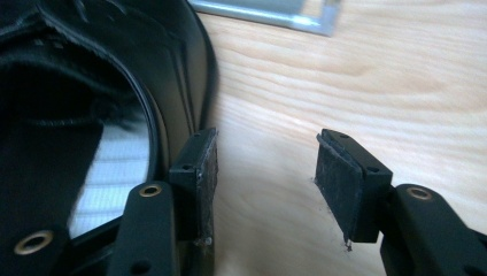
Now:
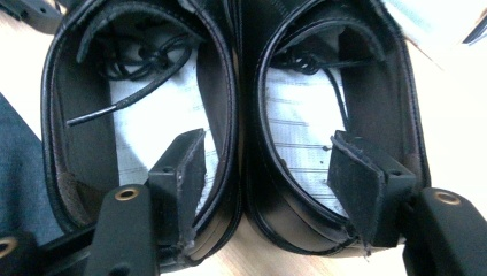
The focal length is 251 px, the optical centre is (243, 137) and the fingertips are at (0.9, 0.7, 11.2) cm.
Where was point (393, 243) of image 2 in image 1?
[199, 228]
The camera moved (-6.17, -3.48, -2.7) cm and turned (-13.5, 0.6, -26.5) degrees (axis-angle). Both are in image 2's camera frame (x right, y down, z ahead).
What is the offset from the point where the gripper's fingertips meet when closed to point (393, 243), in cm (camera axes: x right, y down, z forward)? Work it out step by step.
In image 1: (199, 228)
Lens distortion: small
Without the rotation = (199, 228) rotated by (13.5, -0.6, 26.5) degrees = (177, 139)
Disparity in x = 177 - 393 = -216 px
Pixels from centre = 177 - 243 = -66 px
Depth = (focal length × move right - pixels from centre × move ahead) / disparity = (251 × (-6.17) - (-66) × (-2.7)) / (-216) = (-1548.67 - 178.2) / (-216) = -1726.87 / (-216) = 8.0 cm
Right of the camera = (x - centre x) × depth / focal length = (393 - 243) × 8.0 / 251 = 4.8 cm
Down from the camera = (y - centre y) × depth / focal length = (243 - 137) × 8.0 / 251 = 3.4 cm
From the fingertips = (right, down, depth) - fingertips = (4.8, 3.4, 8.0) - (0.9, 0.7, 11.2) = (3.9, 2.7, -3.2) cm
Between the fingers? maybe
